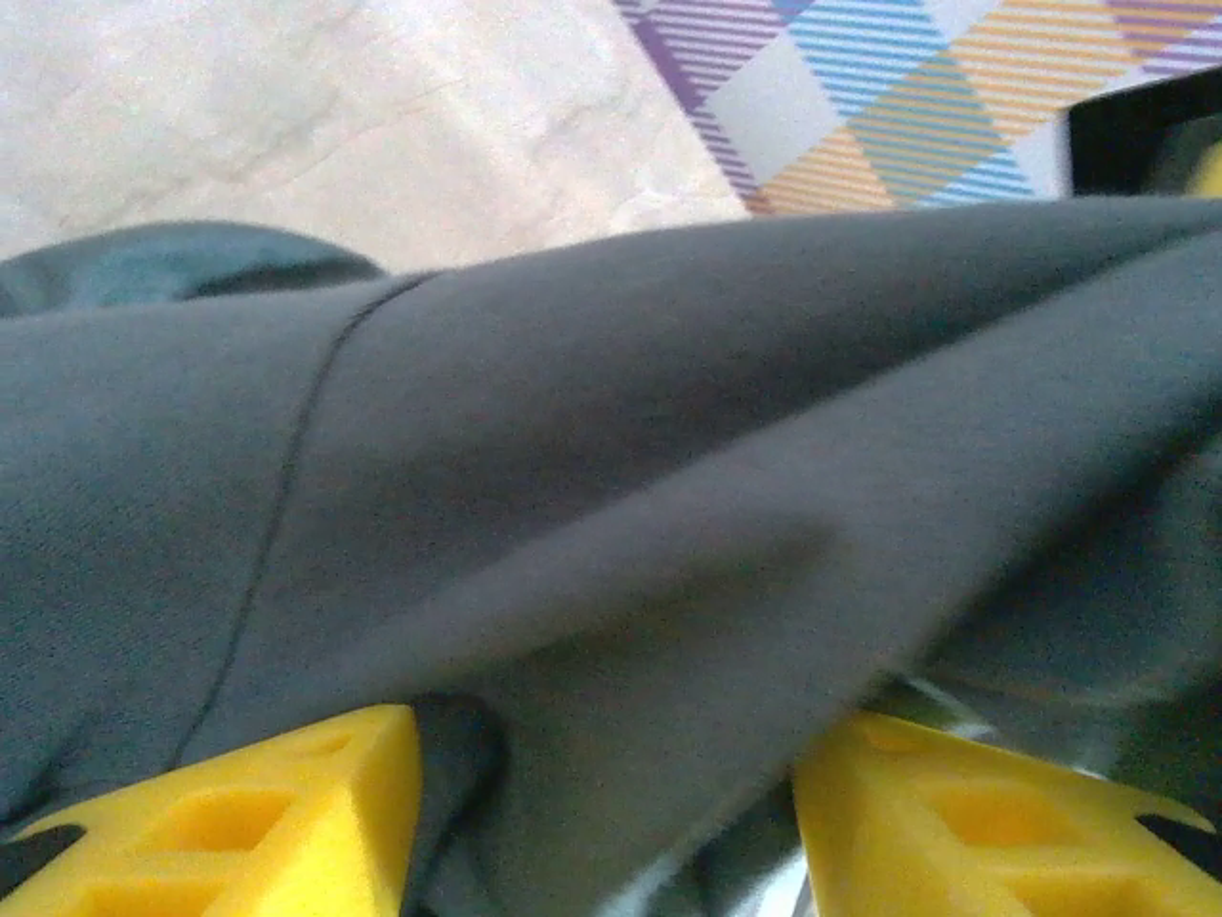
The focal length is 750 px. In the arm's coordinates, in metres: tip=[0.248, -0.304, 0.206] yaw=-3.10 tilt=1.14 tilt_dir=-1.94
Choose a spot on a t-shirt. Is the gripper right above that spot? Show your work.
T-shirt: pixel (631, 478)
Where the gripper would land: (187, 834)
Offset right in the picture ≈ -0.012 m (measured in the arm's xy plane; from this camera angle, the point appears right of the landing spot)
Offset up in the picture ≈ 0.025 m
Picture right, in the arm's axes = (cos(yaw), sin(yaw)) = (cos(-3.10), sin(-3.10)) = (-0.999, -0.042)
Picture up, in the arm's axes = (-sin(yaw), cos(yaw)) = (0.042, -0.999)
Move = offset right * picture right + offset up * picture up = -0.012 * (-0.999, -0.042) + 0.025 * (0.042, -0.999) = (0.013, -0.024) m
Goal = tip + move = (0.248, -0.304) + (0.013, -0.024) = (0.261, -0.328) m
Distance to move = sqrt(0.013^2 + (-0.024)^2) = 0.027 m
Lined up (within 0.02 m)? 0.027 >= 0.02, so no
